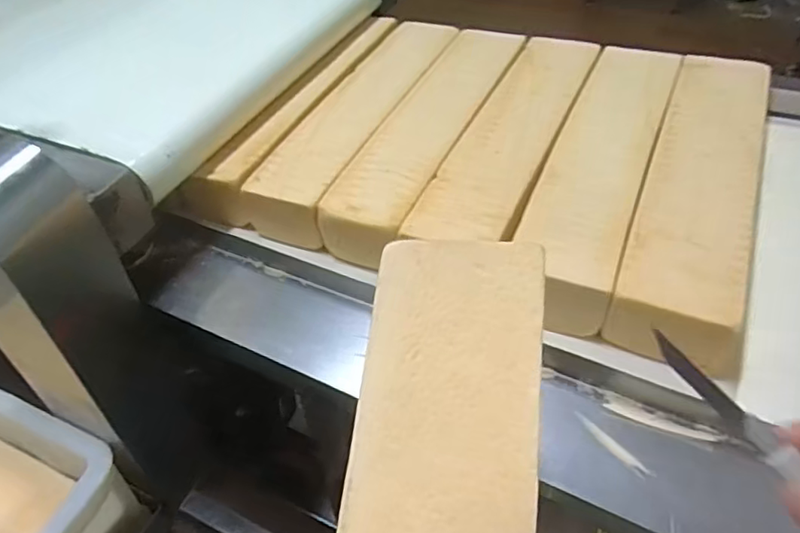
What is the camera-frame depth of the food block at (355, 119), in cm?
61.8
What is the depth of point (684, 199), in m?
0.462
